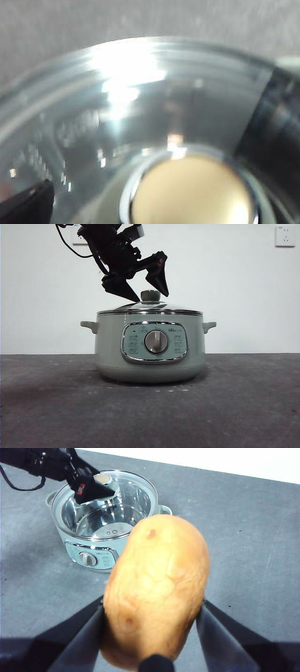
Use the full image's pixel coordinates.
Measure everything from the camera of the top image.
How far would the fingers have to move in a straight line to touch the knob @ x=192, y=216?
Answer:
0.6 in
